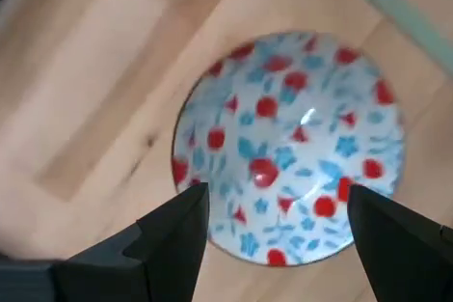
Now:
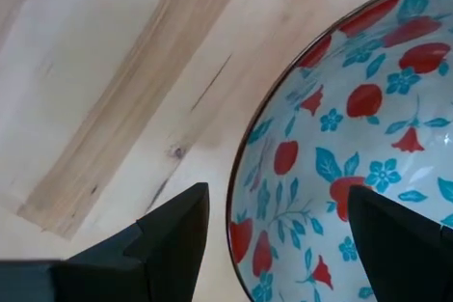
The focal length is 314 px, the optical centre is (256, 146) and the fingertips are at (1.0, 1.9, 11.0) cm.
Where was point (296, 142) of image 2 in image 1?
[224, 133]
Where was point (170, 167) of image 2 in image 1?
[143, 151]
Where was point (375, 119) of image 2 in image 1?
[275, 119]
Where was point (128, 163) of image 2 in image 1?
[115, 148]
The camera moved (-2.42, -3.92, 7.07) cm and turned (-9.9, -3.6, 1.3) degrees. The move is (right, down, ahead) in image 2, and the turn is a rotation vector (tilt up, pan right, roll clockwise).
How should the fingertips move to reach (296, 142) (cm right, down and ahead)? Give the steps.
Match in image 1: (224, 133)
Lens distortion: small
Corrected for the turn = (224, 133) rotated by (9.9, 3.6, -1.3) degrees = (242, 78)
Disparity in y = 78 - 142 = -64 px
Pixels from centre = 78 - 146 = -68 px
Depth = (focal length * move down - pixels from centre * move ahead) / disparity = (314 * (-3.92) - (-68) * 7.07) / (-64) = (-1230.88 - (-480.76)) / (-64) = -750.12 / (-64) = 11.7 cm
Right of the camera = (x - centre x) * depth / focal length = (296 - 256) * 11.7 / 314 = 1.5 cm
Down from the camera = (y - centre y) * depth / focal length = (142 - 146) * 11.7 / 314 = -0.1 cm
From the fingertips = (right, down, depth) - fingertips = (1.5, -0.1, 11.7) - (1.0, 1.9, 11.0) = (0.5, -2.0, 0.7) cm
Between the fingers? maybe
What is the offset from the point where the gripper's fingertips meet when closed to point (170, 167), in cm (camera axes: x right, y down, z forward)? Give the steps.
Match in image 1: (143, 151)
Lens distortion: small
Corrected for the turn = (143, 151) rotated by (9.9, 3.6, -1.3) degrees = (163, 99)
Disparity in y = 99 - 167 = -68 px
Pixels from centre = 99 - 146 = -47 px
Depth = (focal length * move down - pixels from centre * move ahead) / disparity = (314 * (-3.92) - (-47) * 7.07) / (-68) = (-1230.88 - (-332.29)) / (-68) = -898.59 / (-68) = 13.2 cm
Right of the camera = (x - centre x) * depth / focal length = (170 - 256) * 13.2 / 314 = -3.6 cm
Down from the camera = (y - centre y) * depth / focal length = (167 - 146) * 13.2 / 314 = 0.9 cm
From the fingertips = (right, down, depth) - fingertips = (-3.6, 0.9, 13.2) - (1.0, 1.9, 11.0) = (-4.6, -1.0, 2.2) cm
Between the fingers? no
